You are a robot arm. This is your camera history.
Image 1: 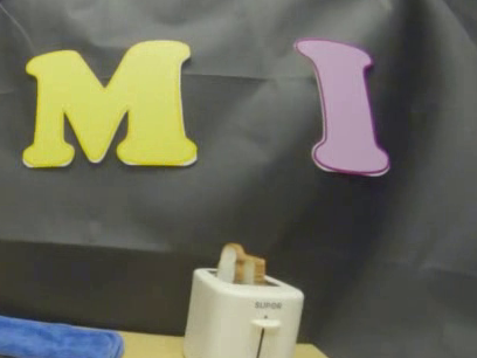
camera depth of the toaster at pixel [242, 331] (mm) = 406
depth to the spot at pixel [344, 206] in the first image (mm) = 654
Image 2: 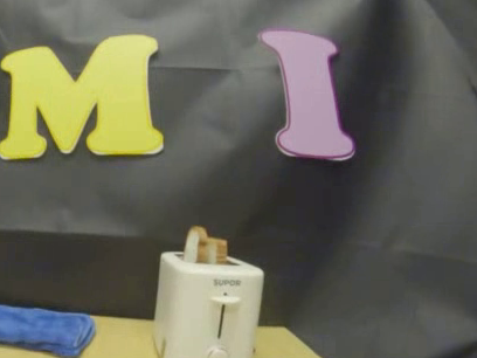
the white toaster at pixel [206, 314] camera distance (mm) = 424
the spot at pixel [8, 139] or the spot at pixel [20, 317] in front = spot at pixel [20, 317]
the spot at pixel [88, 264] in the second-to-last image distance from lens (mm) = 605
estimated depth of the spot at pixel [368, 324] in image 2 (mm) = 681
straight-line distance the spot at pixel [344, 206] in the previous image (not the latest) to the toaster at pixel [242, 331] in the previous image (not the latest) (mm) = 341
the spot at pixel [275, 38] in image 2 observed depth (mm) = 687
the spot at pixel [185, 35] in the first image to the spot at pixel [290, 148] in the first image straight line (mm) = 325
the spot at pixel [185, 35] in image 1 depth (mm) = 723
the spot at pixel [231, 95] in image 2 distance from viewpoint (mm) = 684
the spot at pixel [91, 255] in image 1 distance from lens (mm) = 607
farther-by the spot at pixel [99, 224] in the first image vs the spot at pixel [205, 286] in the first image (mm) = 127
